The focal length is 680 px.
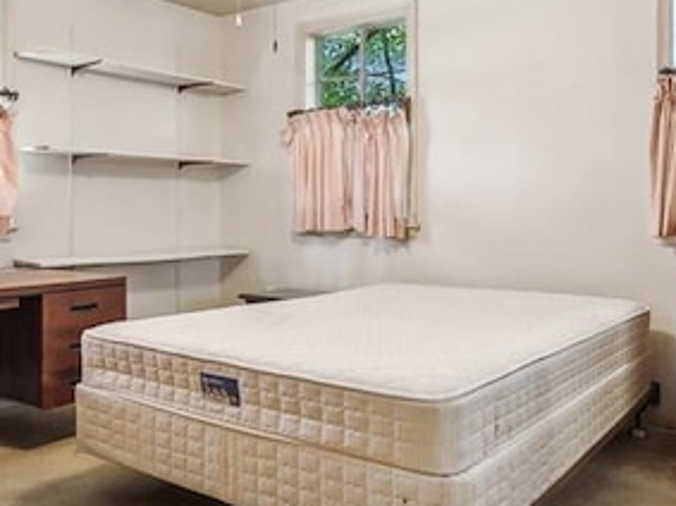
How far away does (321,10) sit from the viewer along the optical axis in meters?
4.72

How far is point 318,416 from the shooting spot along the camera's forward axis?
189cm

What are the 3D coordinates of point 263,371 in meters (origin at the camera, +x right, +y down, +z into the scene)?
(-0.22, 0.35, 2.02)

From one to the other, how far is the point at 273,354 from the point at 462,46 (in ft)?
8.81

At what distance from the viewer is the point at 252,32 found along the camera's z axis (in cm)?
508

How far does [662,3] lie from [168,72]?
299 cm

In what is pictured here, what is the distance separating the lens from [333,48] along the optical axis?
484cm

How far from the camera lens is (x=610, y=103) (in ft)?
11.7

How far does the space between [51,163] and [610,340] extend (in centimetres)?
328

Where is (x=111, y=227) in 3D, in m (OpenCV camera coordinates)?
(-1.49, -0.17, 4.48)

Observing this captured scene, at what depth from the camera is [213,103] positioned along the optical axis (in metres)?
5.20

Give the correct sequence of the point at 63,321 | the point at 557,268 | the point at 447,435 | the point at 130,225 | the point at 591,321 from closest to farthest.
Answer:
1. the point at 447,435
2. the point at 591,321
3. the point at 63,321
4. the point at 557,268
5. the point at 130,225

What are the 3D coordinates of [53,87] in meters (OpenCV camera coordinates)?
(-1.72, -1.01, 4.10)

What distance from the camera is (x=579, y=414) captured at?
2344mm

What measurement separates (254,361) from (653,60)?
264cm

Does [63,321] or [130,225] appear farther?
[130,225]

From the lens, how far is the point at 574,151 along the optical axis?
3686 millimetres

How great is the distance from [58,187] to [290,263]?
5.37ft

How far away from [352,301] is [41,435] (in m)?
1.66

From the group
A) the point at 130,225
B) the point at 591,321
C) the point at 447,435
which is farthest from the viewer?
the point at 130,225

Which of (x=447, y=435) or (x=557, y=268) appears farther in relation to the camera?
(x=557, y=268)

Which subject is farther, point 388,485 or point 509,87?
point 509,87

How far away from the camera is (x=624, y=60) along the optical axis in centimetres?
350
